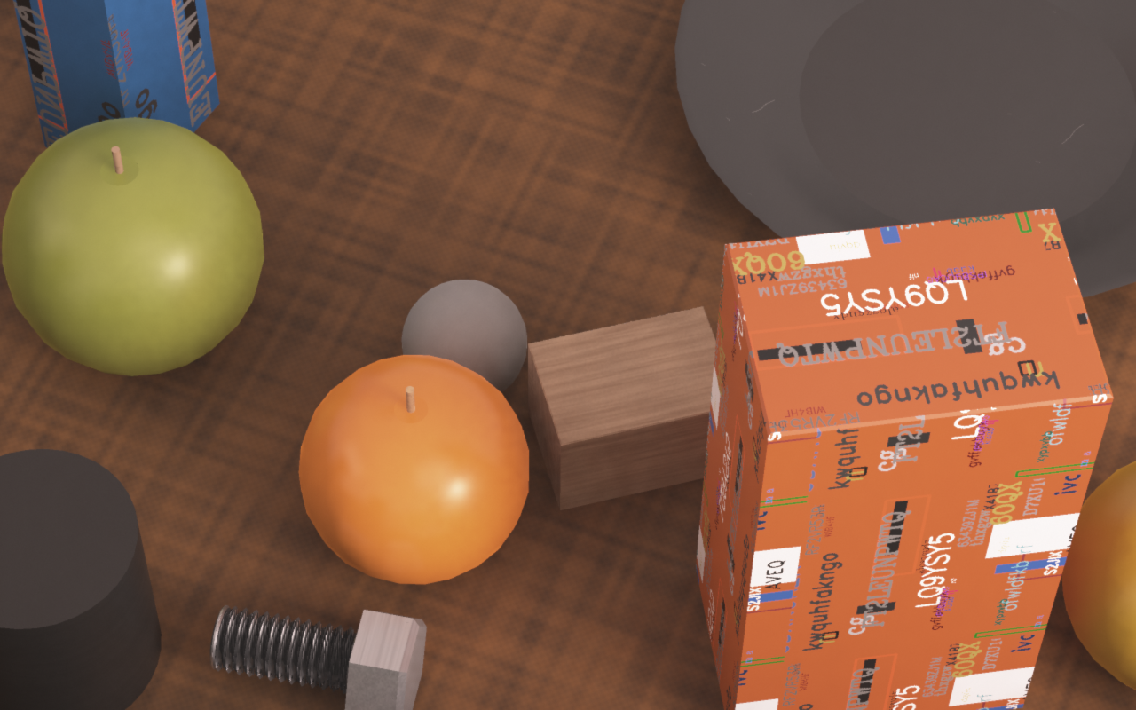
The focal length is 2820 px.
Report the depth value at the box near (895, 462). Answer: approx. 72.0 cm
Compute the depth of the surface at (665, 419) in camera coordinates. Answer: approx. 85.8 cm
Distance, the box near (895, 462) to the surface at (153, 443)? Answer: approx. 27.7 cm
